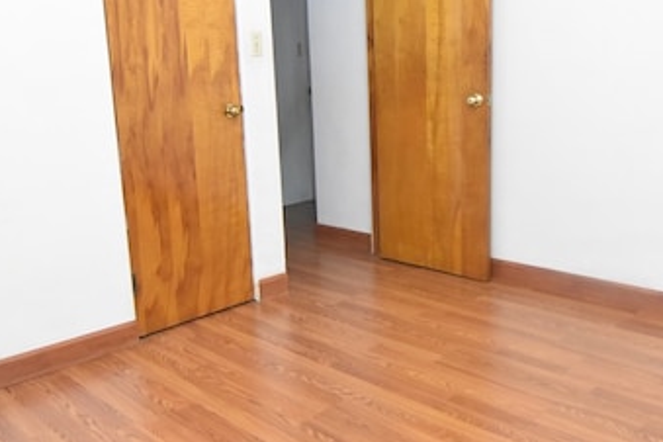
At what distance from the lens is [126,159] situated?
109 inches

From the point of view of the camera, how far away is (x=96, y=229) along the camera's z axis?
272 cm

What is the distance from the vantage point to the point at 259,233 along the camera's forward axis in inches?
129

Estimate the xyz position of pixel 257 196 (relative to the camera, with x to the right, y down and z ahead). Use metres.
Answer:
(-0.35, -0.12, 3.23)

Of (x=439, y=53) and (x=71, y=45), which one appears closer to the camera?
(x=71, y=45)

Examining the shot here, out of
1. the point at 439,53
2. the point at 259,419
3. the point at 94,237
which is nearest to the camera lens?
the point at 259,419

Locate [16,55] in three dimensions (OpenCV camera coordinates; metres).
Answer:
(-1.12, -0.60, 2.42)

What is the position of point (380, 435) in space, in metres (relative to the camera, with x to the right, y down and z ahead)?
(0.16, 0.66, 2.06)

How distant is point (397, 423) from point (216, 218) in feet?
4.58

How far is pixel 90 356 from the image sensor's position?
275 centimetres

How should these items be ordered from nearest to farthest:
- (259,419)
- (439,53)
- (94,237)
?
(259,419) < (94,237) < (439,53)

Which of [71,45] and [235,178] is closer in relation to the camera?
[71,45]

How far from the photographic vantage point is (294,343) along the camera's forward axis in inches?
110

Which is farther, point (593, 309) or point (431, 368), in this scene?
point (593, 309)

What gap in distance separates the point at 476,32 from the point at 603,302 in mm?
1436

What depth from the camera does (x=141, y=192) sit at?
284 centimetres

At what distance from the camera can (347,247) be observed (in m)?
4.17

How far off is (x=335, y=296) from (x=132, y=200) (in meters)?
1.09

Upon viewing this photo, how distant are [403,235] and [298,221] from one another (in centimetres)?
132

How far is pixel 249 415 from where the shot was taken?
87.8 inches

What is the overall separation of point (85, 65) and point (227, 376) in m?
1.31

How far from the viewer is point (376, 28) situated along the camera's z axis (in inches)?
143

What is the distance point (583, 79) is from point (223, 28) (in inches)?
65.3
